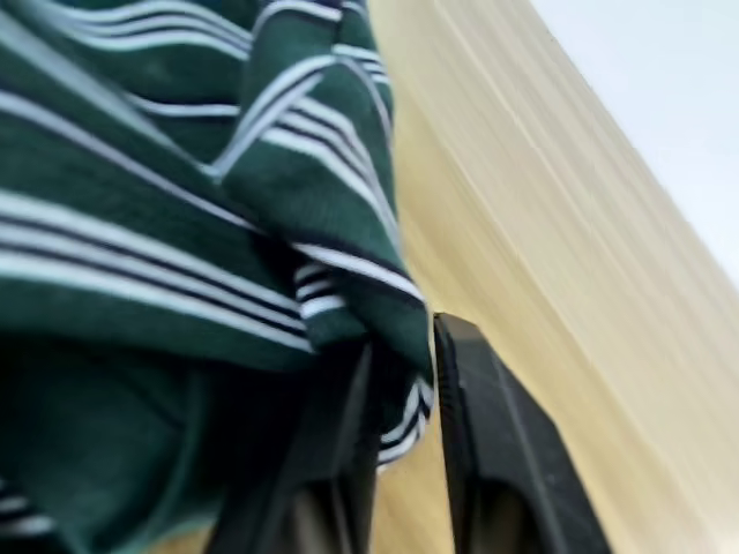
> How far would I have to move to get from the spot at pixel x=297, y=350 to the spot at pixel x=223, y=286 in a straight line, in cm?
2.0
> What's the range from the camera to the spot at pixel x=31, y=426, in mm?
65
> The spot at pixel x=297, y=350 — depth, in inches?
2.9
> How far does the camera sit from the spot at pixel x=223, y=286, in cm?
7.2
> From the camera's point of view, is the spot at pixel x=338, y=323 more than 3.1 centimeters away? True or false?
true
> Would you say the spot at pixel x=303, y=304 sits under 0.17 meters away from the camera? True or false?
true
